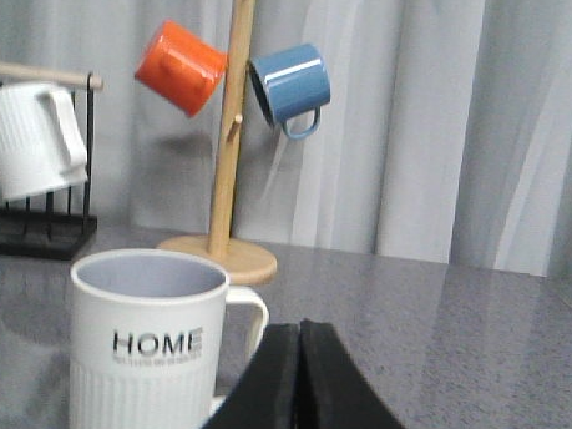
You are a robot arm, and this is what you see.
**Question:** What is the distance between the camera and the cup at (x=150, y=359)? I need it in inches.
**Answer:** 12.0 inches.

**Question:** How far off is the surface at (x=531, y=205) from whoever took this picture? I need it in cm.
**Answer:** It's 76.8 centimeters away.

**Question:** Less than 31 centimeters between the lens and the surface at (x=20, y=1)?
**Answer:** No

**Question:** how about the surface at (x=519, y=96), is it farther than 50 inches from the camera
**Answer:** No

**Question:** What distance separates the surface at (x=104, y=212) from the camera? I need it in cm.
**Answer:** About 79.7 centimeters from the camera.

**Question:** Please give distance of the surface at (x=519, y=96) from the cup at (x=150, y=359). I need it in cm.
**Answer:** Around 60.1 centimeters.

